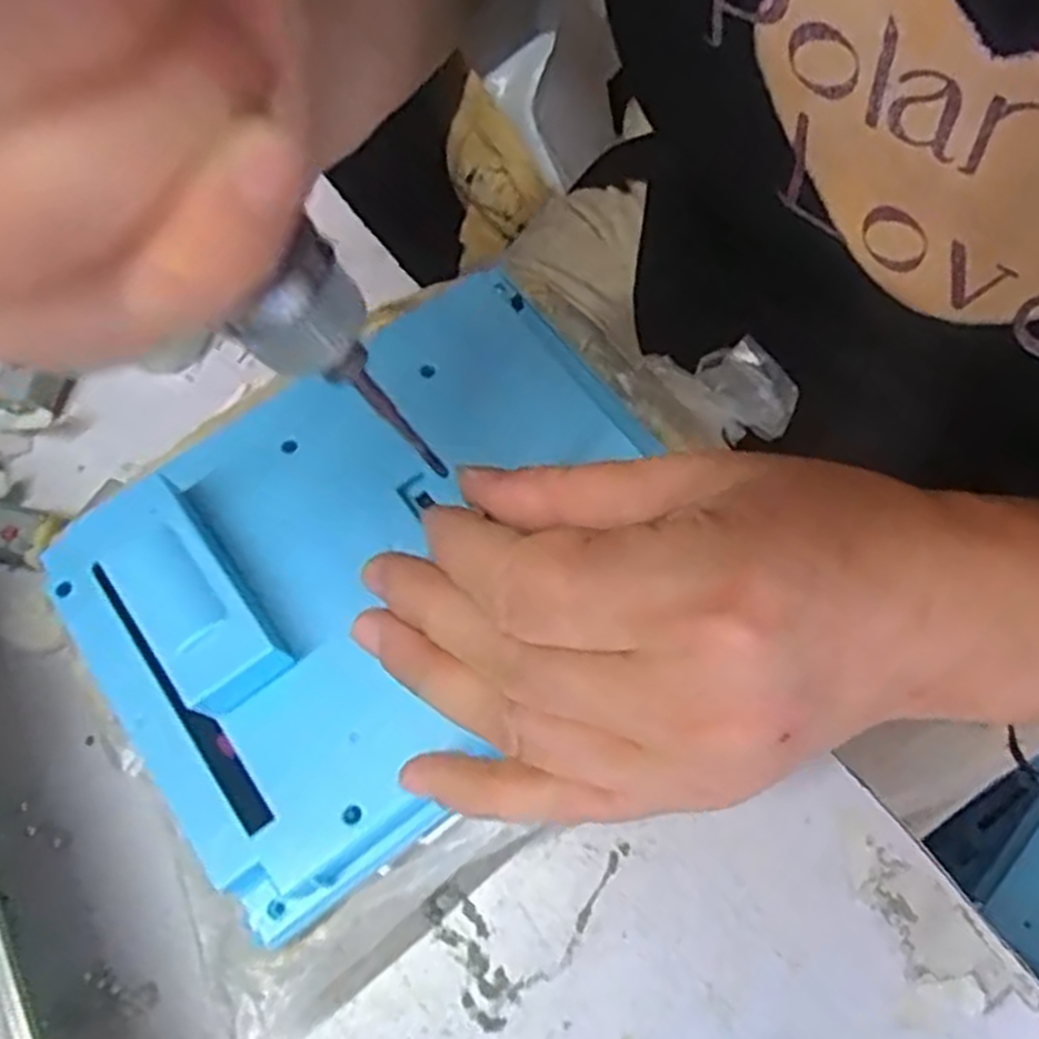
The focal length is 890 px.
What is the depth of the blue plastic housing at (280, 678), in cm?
23.6
